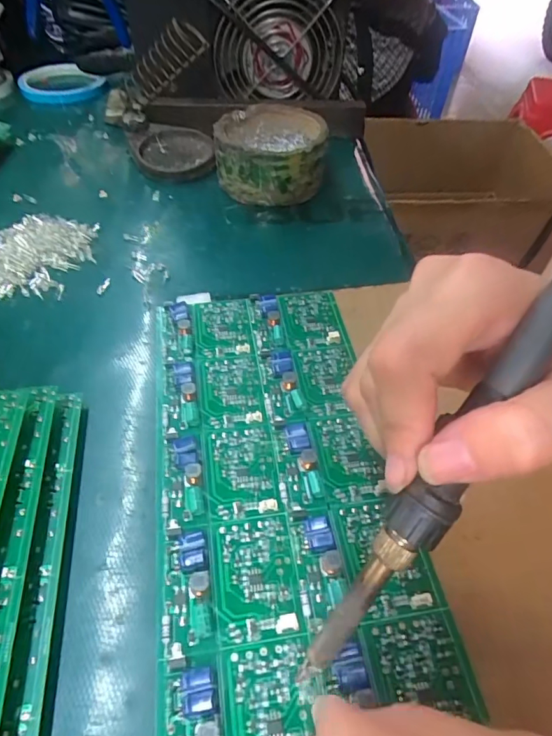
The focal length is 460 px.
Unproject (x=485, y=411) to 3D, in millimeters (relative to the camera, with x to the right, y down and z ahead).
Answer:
(59, 12, 131)

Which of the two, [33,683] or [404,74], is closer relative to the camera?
[33,683]

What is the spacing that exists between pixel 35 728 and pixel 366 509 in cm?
13.9

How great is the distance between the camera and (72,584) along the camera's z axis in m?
0.19

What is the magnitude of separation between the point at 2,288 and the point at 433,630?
297 mm

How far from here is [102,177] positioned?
387mm

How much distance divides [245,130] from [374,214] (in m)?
0.13

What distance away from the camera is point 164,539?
186 mm

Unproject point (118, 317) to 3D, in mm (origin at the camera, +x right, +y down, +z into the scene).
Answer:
(-98, -31, 288)

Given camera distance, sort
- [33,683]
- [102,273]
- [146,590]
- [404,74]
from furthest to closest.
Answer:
1. [404,74]
2. [102,273]
3. [146,590]
4. [33,683]

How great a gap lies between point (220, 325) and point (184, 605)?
0.486ft

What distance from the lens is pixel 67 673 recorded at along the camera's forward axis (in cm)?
16.7

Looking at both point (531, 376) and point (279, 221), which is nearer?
point (531, 376)

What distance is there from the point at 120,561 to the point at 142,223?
245mm

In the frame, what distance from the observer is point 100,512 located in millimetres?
208

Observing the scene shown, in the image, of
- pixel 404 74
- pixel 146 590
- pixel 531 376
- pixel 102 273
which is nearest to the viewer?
pixel 531 376

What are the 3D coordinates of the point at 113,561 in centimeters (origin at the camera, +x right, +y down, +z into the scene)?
(-6.8, 8.1, 19.3)

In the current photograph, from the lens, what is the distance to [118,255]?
1.068 ft

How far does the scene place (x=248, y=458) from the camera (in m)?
0.21

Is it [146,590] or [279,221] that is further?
[279,221]

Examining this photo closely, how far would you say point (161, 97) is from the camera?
39.5 centimetres

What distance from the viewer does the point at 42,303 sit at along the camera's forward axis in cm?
28.8

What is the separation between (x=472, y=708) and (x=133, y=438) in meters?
0.18
